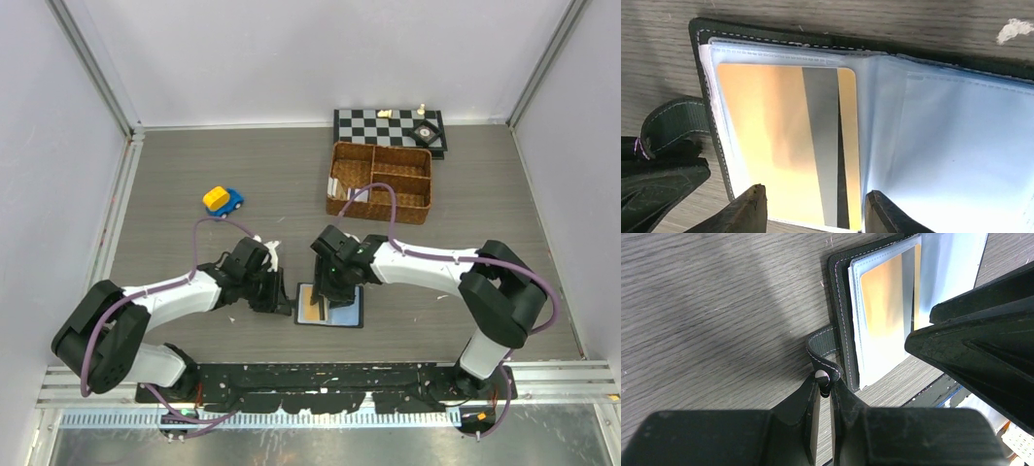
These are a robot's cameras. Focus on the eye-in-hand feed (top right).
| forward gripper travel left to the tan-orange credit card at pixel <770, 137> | 2.2 centimeters |
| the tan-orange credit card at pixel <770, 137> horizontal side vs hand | Left |
